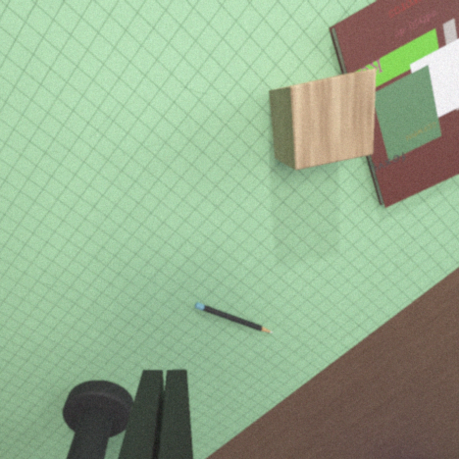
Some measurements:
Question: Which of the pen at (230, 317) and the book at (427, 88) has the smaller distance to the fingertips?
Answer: pen

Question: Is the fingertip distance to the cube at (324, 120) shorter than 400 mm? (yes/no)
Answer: yes

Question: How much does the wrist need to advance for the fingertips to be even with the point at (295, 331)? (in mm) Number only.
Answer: 230

